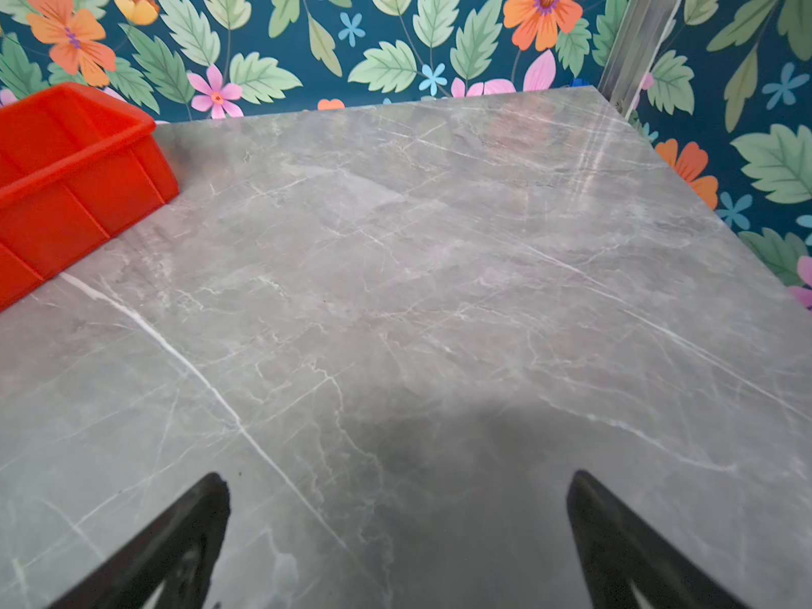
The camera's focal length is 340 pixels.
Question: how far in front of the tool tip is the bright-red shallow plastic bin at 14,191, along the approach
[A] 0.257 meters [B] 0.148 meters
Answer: [B] 0.148 meters

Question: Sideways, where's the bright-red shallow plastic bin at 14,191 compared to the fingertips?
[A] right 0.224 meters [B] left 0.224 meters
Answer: [B] left 0.224 meters

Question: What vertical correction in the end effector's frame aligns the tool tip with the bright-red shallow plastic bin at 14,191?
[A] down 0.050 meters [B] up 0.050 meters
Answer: [B] up 0.050 meters

